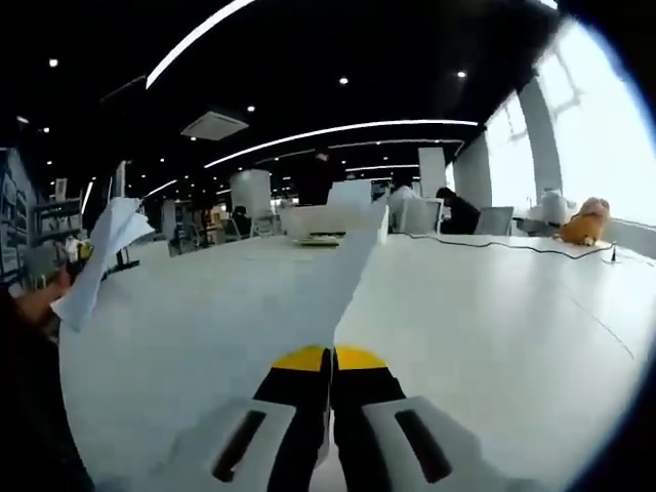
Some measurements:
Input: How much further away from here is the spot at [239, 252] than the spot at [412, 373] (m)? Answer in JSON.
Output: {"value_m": 0.63}
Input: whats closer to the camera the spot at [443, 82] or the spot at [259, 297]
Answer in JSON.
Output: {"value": "spot at [259, 297]"}
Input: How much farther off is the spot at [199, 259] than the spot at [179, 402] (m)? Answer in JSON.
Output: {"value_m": 0.57}
